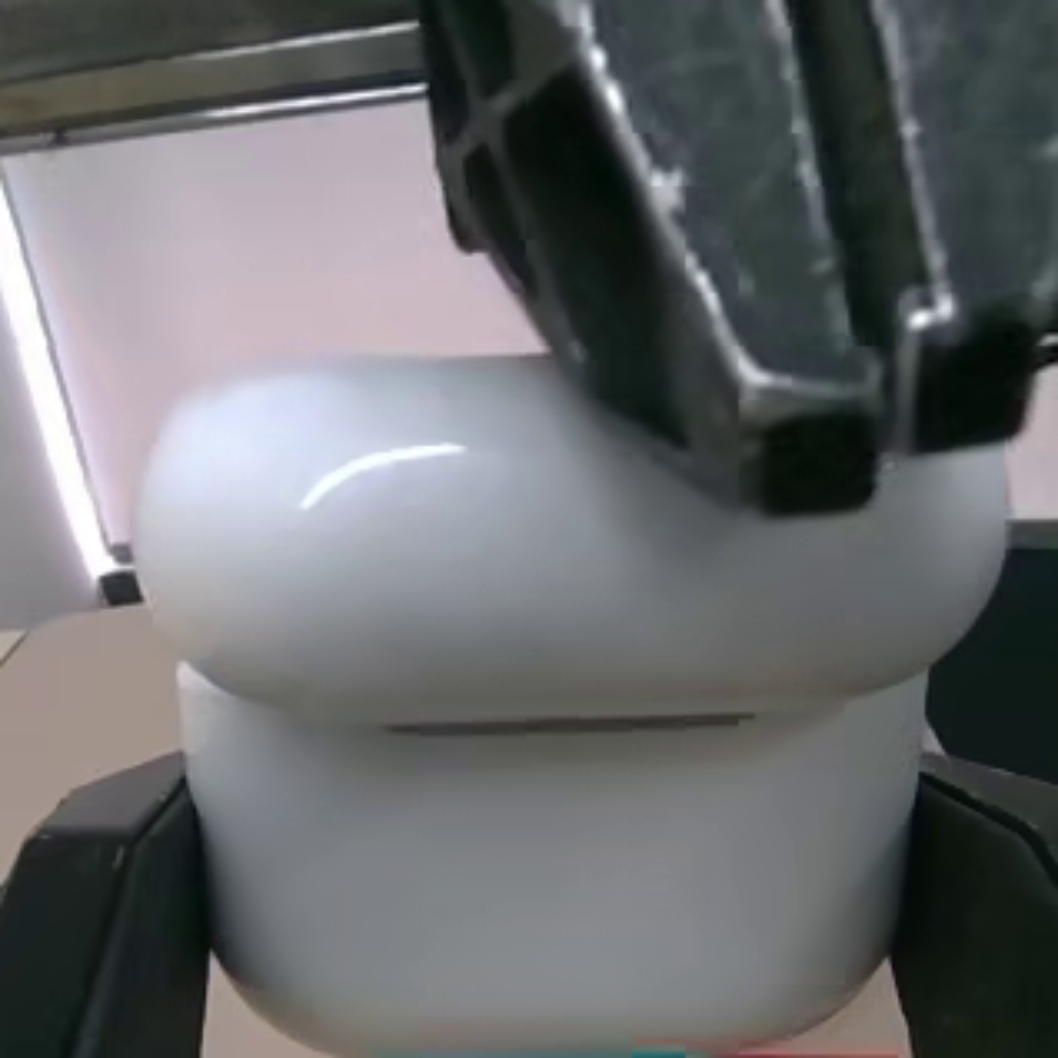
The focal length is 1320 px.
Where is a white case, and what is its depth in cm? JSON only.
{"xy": [570, 756], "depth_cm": 8.4}
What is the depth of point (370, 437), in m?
0.070
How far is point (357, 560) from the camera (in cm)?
6.9
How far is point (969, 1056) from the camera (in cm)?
8.1
